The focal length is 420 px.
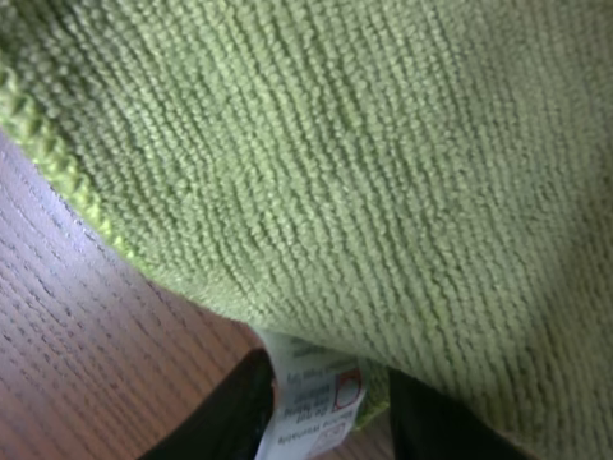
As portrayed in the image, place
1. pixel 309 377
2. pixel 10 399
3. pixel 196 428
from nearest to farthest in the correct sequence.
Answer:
pixel 196 428 < pixel 309 377 < pixel 10 399

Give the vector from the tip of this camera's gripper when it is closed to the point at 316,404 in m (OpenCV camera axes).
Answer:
(-0.002, 0.002, -0.009)

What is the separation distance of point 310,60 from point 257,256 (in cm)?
3.2

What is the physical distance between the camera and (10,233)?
0.317ft

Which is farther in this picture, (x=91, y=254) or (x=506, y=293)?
(x=91, y=254)

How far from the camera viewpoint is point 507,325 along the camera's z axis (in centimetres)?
7.0

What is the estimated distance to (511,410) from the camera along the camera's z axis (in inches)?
2.87

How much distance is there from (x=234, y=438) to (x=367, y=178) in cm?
4.5

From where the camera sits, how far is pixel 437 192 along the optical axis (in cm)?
6.8

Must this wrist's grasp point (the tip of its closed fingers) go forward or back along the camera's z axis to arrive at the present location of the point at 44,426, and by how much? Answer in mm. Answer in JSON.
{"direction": "forward", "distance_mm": 18}

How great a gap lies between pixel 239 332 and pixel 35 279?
0.163ft

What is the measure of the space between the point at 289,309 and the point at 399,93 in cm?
4.0

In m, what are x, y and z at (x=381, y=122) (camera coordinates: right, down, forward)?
(0.012, -0.017, 0.065)

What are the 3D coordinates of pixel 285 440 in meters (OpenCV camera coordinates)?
(-0.004, 0.044, 0.086)

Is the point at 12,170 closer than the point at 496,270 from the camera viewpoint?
No

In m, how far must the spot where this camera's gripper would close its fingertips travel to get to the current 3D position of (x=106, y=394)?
0.06

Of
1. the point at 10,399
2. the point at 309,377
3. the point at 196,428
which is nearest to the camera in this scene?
the point at 196,428

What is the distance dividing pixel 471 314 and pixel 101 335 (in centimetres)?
8.6

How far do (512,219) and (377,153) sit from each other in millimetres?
27

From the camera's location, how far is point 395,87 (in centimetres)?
6.5

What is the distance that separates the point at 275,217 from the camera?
66 millimetres

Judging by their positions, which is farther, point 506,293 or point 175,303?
point 175,303

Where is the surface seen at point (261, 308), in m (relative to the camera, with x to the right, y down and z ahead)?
(-0.007, 0.013, 0.070)

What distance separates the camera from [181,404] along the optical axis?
10.7 cm

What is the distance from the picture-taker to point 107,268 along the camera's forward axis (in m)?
0.10

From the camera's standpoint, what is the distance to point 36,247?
9.7 centimetres

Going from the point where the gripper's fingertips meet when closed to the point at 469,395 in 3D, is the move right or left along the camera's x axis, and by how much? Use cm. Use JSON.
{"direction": "right", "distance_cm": 2.5}
